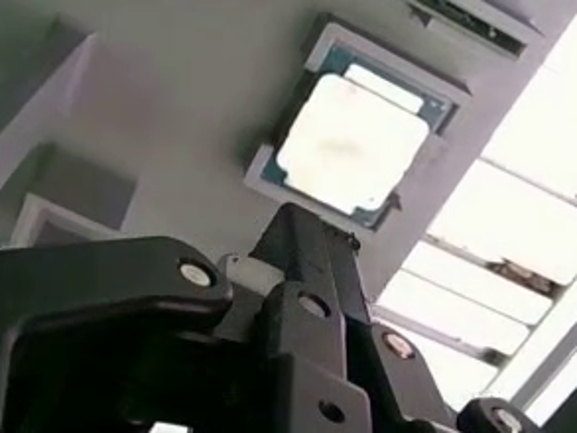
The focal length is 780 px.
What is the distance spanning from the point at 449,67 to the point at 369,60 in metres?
0.031

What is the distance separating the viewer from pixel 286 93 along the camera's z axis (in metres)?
0.283

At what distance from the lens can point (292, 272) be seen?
14.6 centimetres

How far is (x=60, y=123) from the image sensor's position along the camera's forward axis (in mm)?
288

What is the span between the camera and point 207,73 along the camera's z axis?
28.0cm

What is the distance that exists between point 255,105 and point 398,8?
59 mm

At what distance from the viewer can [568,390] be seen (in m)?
0.351

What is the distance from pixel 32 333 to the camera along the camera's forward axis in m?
0.088

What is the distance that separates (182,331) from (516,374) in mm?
269

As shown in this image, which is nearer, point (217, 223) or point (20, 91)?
point (20, 91)

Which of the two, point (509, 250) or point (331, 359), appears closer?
point (331, 359)

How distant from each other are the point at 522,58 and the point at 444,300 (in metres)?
0.106

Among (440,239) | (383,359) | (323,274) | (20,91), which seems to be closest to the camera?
(383,359)

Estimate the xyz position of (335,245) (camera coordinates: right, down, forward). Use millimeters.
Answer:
(10, 6, 165)

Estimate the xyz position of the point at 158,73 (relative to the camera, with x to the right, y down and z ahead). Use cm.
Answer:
(-4.6, -5.0, 28.0)

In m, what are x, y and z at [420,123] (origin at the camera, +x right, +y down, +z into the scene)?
(0.045, -0.032, 0.273)

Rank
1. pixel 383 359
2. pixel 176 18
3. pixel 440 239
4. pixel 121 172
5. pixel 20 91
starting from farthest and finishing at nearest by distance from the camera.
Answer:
pixel 440 239 → pixel 121 172 → pixel 176 18 → pixel 20 91 → pixel 383 359

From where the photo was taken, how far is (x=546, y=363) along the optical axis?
0.347 metres

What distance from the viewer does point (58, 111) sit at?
10.90 inches

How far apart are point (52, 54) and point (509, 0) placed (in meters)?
0.150

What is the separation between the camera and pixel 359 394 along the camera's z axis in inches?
4.03

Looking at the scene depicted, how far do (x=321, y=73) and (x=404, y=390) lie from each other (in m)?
0.168
